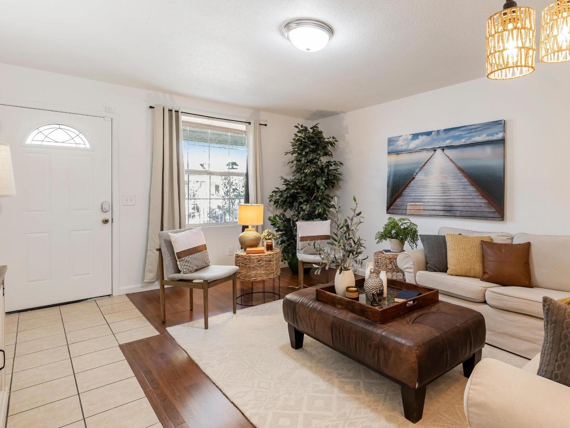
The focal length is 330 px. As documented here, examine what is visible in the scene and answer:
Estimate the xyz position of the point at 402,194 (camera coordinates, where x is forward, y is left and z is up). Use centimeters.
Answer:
(426, -157, 25)

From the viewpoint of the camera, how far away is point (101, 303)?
3.80m

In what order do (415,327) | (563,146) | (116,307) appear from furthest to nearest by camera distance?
(116,307)
(563,146)
(415,327)

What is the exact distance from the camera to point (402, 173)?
13.9 feet

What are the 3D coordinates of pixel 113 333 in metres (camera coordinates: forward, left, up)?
(2.95, 1.52, -1.06)

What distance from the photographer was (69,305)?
3748 mm

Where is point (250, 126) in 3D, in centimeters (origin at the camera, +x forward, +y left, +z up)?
(497, 51, 132)

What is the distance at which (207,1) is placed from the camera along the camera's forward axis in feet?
7.39

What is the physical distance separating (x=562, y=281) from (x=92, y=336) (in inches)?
157

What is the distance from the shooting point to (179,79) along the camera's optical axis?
373 cm

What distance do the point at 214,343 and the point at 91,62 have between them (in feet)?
9.64

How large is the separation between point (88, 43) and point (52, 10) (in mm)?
482

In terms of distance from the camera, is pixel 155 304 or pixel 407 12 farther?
pixel 155 304

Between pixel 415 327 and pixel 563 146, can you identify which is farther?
pixel 563 146

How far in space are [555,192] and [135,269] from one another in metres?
4.69

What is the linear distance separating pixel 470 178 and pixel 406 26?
6.11ft

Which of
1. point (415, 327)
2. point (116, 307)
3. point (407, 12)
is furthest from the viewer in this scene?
point (116, 307)

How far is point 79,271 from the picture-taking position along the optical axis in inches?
151

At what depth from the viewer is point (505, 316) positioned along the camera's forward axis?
2.45 meters

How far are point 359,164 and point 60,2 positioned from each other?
3789 millimetres

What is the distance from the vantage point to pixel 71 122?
3736 millimetres

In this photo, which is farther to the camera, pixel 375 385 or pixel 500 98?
pixel 500 98

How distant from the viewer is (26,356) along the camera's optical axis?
255 cm
